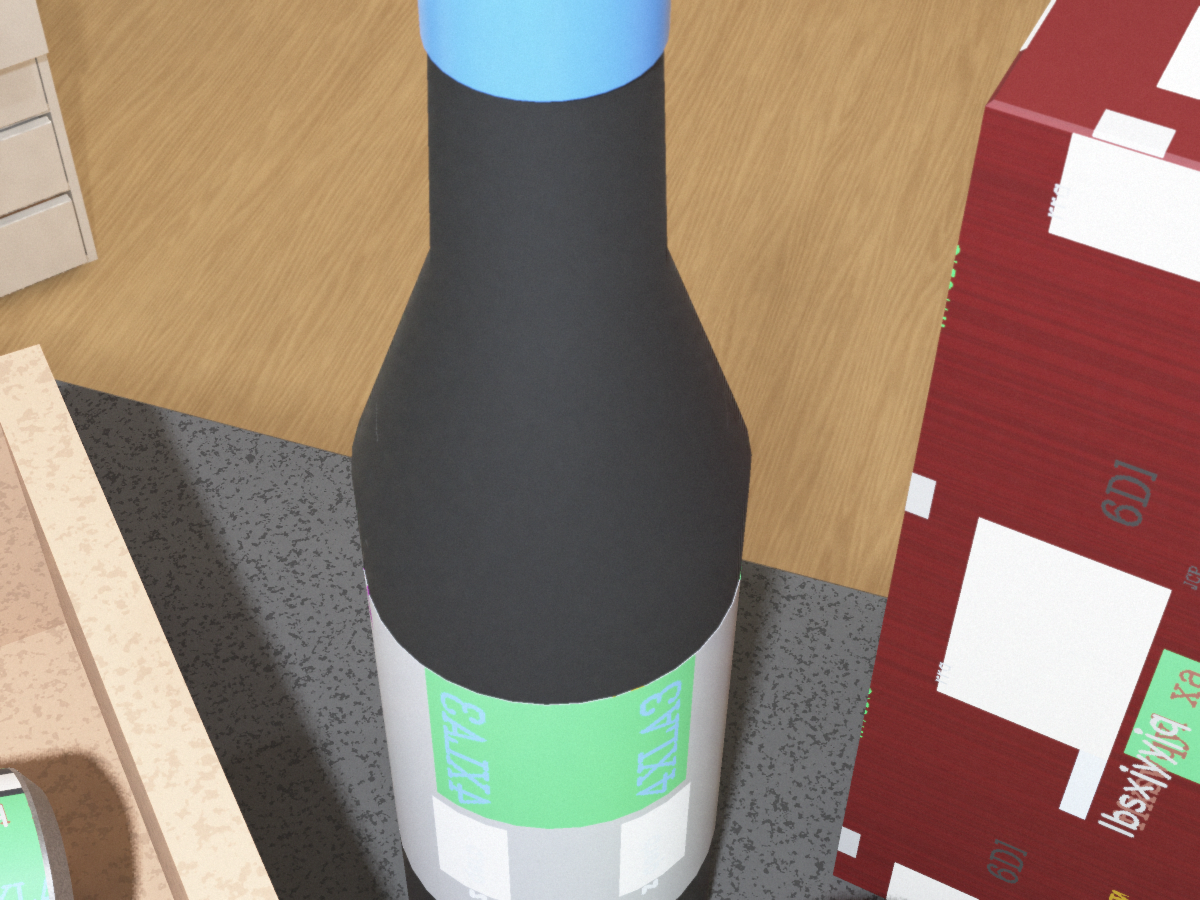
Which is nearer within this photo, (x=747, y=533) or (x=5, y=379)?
(x=5, y=379)

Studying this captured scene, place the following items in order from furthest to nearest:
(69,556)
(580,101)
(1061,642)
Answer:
(69,556) → (1061,642) → (580,101)

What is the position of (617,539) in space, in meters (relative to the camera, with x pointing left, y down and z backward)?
(-0.002, 0.012, -0.258)

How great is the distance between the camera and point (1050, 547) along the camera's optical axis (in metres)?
0.291

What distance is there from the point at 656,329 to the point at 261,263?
1.690 m

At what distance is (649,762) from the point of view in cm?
29.7

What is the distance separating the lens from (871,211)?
195.6 centimetres

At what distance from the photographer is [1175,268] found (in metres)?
0.245

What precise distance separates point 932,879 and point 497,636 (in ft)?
0.471

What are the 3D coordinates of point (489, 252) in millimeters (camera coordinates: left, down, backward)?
(14, -25, -234)

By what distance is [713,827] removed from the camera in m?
0.346

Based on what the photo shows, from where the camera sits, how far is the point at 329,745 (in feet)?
1.341

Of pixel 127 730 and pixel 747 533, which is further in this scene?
pixel 747 533

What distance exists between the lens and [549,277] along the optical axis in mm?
234

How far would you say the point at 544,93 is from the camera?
0.214 m

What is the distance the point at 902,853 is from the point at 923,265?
1577 millimetres

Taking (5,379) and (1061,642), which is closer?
(1061,642)

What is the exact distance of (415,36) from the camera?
2157 millimetres

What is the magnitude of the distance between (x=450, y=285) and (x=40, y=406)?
16.0 cm

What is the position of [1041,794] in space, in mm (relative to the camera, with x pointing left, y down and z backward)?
(-79, 62, -335)

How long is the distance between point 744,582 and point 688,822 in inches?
4.85

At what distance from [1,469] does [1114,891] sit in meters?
0.235

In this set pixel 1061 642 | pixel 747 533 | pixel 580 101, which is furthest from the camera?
pixel 747 533
